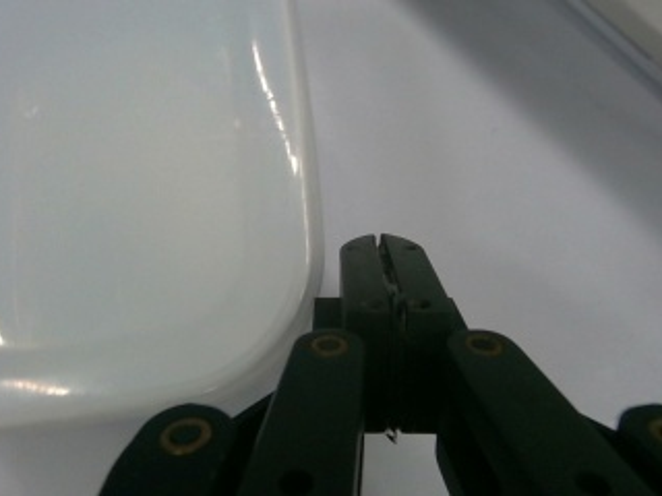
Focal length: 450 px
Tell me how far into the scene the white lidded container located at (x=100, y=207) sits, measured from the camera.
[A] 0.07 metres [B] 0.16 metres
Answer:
[B] 0.16 metres
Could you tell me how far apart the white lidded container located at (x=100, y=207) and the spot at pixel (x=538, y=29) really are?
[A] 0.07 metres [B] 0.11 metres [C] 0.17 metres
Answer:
[C] 0.17 metres
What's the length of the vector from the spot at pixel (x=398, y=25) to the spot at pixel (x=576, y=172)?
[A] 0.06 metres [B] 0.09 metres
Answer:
[B] 0.09 metres
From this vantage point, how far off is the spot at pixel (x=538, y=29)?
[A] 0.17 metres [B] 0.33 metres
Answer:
[A] 0.17 metres
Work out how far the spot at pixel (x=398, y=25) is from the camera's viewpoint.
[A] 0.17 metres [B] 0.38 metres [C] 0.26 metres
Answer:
[A] 0.17 metres
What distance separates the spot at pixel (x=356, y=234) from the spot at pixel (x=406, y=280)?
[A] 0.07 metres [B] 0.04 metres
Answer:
[A] 0.07 metres
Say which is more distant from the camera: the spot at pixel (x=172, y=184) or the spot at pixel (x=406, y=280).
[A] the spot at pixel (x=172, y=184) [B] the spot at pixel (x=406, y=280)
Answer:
[A] the spot at pixel (x=172, y=184)
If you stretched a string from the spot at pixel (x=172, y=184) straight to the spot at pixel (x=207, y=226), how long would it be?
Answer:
0.02 metres
